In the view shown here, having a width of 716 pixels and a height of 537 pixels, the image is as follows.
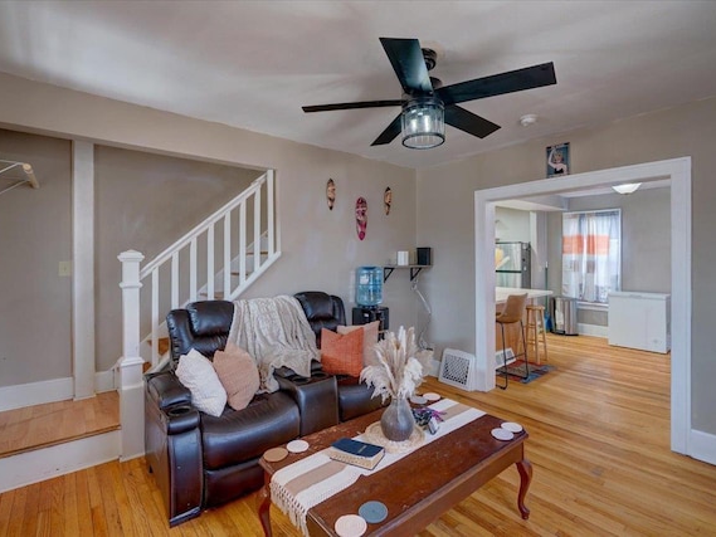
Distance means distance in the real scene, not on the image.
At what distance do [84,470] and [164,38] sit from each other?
2683 mm

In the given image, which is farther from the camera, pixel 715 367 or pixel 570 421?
pixel 570 421

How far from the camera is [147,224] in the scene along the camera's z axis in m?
3.77

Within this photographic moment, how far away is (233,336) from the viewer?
9.47 feet

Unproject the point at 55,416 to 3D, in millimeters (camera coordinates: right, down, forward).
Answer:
(-2208, 1088, 2841)

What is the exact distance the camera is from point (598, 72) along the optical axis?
2221mm

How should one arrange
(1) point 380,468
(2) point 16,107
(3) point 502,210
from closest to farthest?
(1) point 380,468
(2) point 16,107
(3) point 502,210

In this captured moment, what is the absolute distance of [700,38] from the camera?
1862mm

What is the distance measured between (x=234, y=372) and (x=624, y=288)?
6.16m

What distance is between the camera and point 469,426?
79.1 inches

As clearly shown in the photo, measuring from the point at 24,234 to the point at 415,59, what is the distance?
10.8 ft

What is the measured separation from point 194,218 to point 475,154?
9.96 feet

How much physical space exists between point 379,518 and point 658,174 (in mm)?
3017

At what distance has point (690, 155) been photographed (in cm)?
262

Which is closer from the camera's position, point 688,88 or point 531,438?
point 688,88

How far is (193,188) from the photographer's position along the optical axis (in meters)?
4.05

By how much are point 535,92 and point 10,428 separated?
13.8ft

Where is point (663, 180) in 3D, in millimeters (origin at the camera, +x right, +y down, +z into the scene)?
(2325, -669, 2812)

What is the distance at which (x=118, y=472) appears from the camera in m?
2.52

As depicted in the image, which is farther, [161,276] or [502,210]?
[502,210]

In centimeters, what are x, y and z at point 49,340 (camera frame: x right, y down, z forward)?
(-253, 59, 319)

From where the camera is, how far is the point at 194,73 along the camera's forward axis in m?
2.31

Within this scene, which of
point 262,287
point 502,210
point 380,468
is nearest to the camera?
point 380,468
